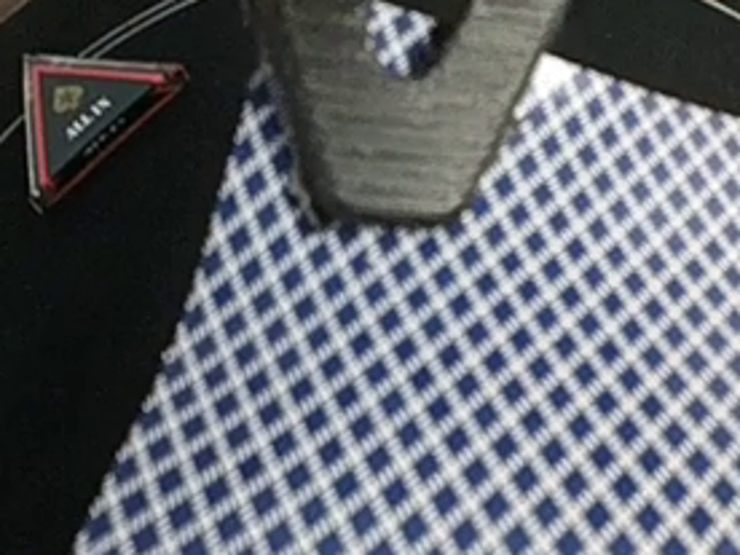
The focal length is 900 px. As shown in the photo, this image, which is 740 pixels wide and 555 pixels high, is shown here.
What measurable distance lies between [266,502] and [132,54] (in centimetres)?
28.5

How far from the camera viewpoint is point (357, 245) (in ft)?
0.292

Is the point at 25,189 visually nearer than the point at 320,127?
No

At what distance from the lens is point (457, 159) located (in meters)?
0.087

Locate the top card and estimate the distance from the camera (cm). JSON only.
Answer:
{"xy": [478, 532], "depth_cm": 6.7}

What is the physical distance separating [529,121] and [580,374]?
0.034m

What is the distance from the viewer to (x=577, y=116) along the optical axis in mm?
100

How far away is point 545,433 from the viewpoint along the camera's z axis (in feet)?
0.237

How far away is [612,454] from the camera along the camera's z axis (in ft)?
0.231

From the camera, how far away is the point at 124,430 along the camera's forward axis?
0.854 ft

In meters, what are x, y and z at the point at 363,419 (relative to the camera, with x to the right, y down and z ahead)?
(-0.001, 0.012, 0.074)

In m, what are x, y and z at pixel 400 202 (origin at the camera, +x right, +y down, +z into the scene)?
(0.003, -0.007, 0.087)

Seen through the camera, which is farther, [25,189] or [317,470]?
[25,189]

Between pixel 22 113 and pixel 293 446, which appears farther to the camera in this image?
pixel 22 113

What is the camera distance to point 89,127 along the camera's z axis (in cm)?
30.3

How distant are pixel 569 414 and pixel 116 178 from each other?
0.253m

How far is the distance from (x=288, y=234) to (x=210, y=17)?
259 mm

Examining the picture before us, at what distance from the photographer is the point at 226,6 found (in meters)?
0.328
